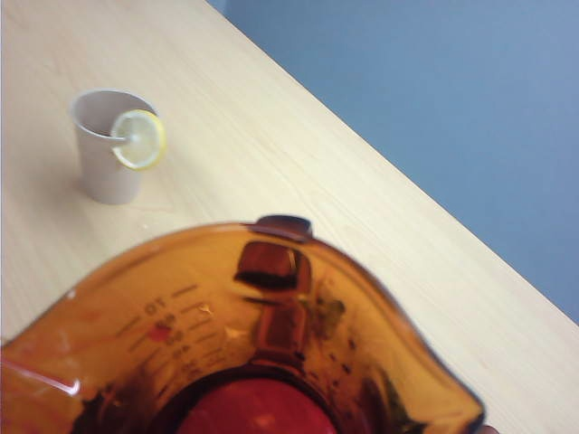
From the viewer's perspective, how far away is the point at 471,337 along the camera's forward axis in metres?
0.470

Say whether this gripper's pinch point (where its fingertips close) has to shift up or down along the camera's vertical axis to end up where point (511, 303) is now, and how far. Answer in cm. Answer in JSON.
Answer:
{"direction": "down", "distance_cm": 7.6}

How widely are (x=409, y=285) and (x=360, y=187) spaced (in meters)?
0.166

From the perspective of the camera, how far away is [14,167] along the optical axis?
1.345 feet

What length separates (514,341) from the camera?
1.604 ft

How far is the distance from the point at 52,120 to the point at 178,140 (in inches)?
5.52

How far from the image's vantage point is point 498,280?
559mm

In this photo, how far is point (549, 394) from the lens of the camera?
452 mm

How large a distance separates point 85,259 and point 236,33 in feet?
1.949

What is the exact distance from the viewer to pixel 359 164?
638 mm

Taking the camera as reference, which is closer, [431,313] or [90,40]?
[431,313]

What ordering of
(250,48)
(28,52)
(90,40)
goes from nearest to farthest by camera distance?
(28,52) < (90,40) < (250,48)

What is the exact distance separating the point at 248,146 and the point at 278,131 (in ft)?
0.242

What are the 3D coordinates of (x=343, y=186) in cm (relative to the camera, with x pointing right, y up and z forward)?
(6.9, 4.1, 58.2)

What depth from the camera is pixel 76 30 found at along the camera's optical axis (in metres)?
0.617

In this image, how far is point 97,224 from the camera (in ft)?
1.306

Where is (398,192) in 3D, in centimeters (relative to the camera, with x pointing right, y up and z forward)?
(15.7, 3.6, 62.3)

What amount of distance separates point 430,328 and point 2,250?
0.421m

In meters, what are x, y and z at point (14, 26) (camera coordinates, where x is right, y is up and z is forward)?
(-0.390, 0.264, 0.571)

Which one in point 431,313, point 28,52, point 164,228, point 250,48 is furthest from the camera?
point 250,48

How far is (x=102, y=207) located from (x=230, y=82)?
33.9 centimetres

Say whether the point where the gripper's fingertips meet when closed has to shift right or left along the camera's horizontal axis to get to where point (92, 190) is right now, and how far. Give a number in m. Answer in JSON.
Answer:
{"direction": "left", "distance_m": 0.189}

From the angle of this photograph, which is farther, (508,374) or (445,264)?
(445,264)

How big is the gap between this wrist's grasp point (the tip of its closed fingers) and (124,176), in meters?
0.344

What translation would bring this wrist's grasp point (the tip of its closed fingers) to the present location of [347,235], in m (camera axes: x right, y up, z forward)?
(0.075, 0.012, 0.417)

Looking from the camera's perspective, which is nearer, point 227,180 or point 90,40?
point 227,180

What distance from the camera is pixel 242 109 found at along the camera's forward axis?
0.624 metres
